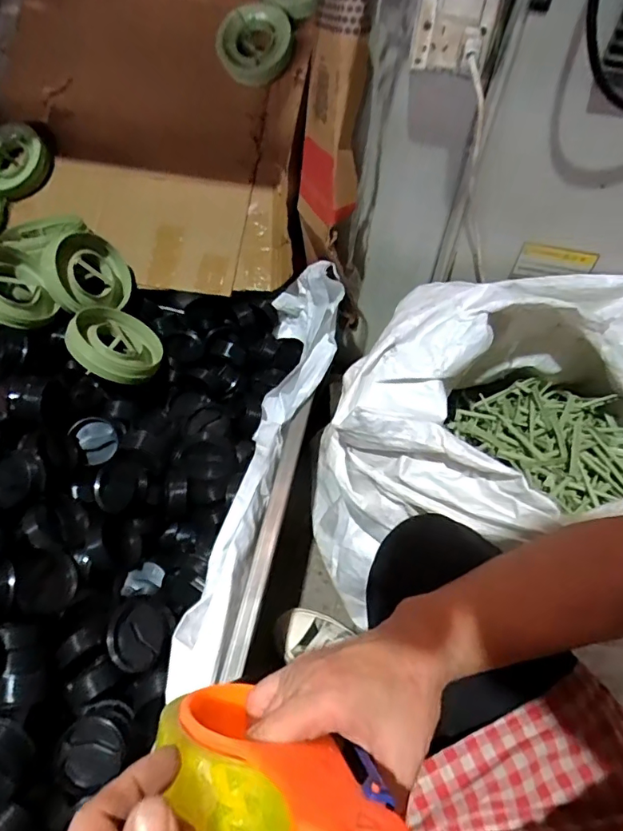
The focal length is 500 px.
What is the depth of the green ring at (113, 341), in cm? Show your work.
Edge pixels: (65, 344), (162, 344)
True span ≈ 14.5 cm
Span in the image = 162 − 65 = 97 px
Depth = focal length × true span / span in the image = 500 × 14.5 / 97 = 74.7 cm
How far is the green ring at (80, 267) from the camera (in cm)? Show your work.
Edge pixels: (40, 273), (131, 273)
True span ≈ 14.8 cm
Span in the image = 131 − 40 = 91 px
Depth = focal length × true span / span in the image = 500 × 14.8 / 91 = 81.3 cm
